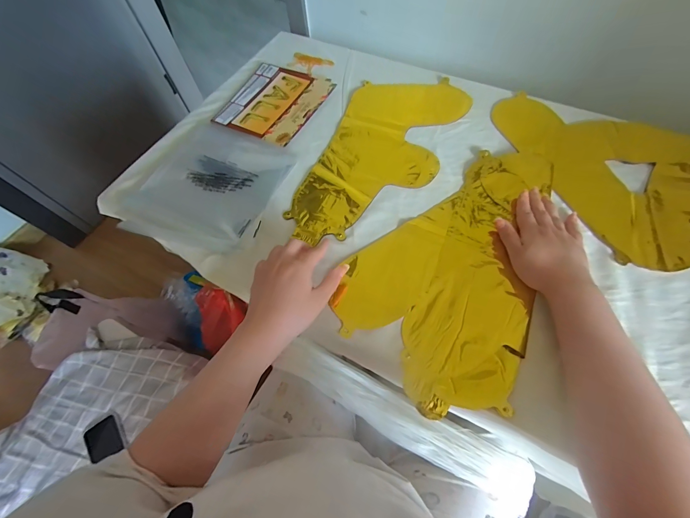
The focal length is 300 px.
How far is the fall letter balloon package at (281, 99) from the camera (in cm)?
59.2
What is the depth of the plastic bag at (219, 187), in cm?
50.0
